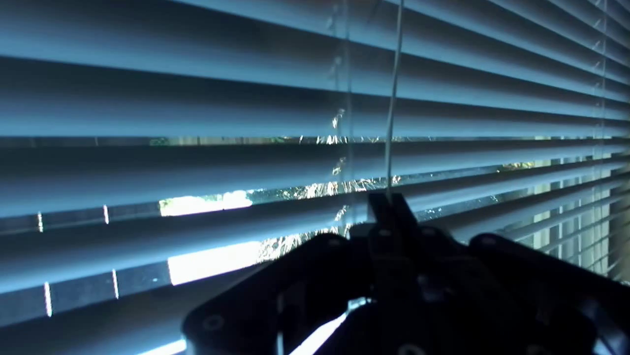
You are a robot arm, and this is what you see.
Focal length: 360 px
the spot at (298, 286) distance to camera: 0.10 meters
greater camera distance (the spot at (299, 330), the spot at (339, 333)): the spot at (299, 330)
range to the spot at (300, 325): 0.11 meters
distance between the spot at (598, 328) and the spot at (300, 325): 0.08 meters
